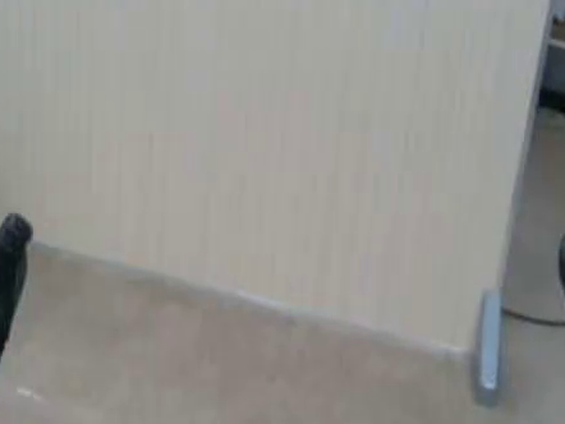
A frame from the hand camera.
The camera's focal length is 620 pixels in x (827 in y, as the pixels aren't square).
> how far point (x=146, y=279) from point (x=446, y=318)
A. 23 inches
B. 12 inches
A
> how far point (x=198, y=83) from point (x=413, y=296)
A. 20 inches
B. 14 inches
A
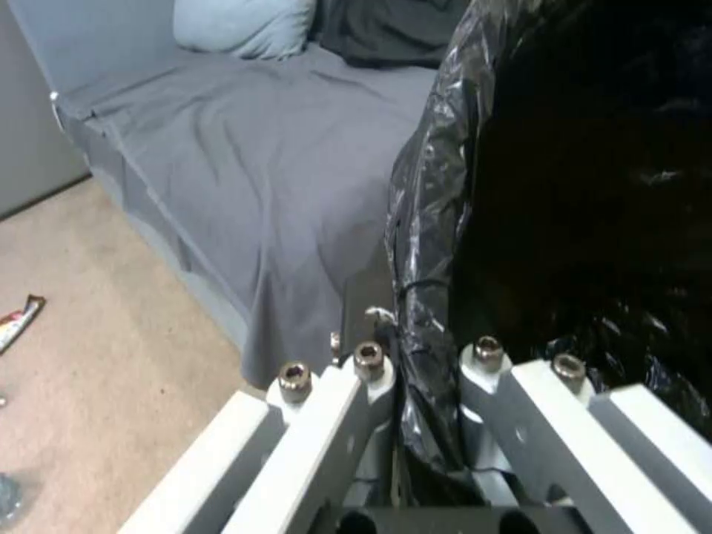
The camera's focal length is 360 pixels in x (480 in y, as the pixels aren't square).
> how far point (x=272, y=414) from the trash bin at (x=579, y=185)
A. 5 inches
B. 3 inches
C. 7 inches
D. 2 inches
C
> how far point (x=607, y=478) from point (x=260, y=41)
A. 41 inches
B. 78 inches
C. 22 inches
A
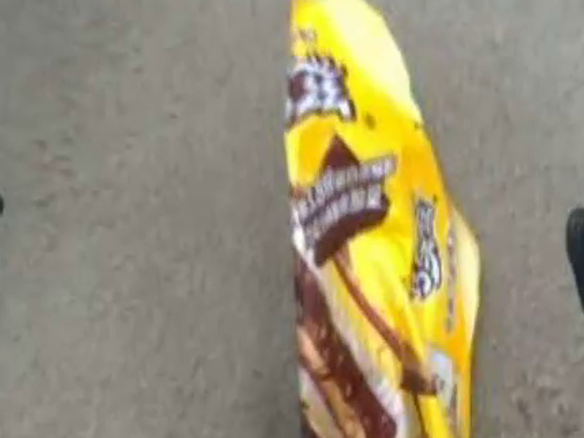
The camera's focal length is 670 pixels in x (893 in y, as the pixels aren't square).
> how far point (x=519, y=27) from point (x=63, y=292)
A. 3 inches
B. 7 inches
B
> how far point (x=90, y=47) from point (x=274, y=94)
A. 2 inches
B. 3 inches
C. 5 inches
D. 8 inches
B
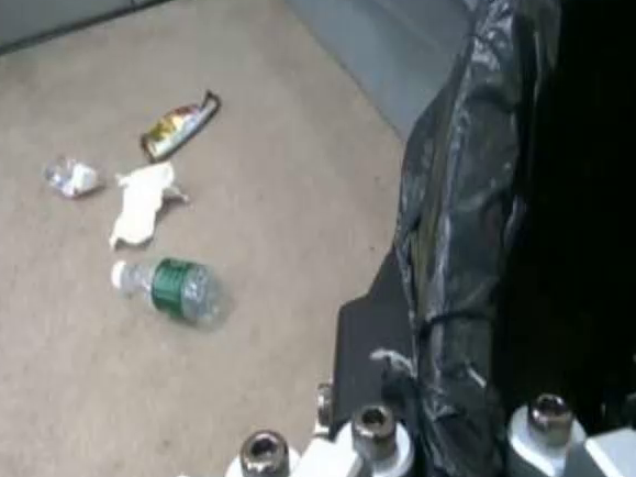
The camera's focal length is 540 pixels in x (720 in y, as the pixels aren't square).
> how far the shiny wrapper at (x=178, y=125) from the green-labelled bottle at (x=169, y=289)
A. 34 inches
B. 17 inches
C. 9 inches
B
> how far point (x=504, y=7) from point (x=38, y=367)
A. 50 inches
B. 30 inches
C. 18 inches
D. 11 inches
B
